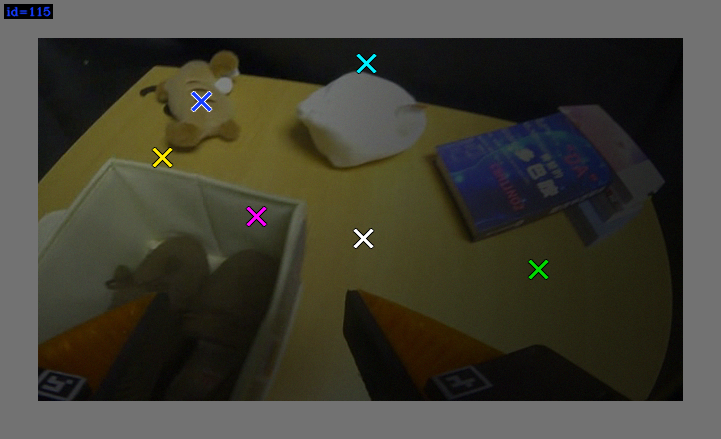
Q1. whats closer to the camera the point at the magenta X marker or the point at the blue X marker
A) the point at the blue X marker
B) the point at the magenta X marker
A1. B

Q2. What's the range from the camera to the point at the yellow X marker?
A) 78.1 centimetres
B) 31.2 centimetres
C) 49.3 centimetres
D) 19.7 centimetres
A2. C

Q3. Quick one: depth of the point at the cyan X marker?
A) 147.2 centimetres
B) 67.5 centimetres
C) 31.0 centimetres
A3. B

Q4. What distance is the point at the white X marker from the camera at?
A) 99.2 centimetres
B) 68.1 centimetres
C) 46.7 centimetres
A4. C

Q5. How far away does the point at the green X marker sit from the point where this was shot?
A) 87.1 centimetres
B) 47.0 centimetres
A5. B

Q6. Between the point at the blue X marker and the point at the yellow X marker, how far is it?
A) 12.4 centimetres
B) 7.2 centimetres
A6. A

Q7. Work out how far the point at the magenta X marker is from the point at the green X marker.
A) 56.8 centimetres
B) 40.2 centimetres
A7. B

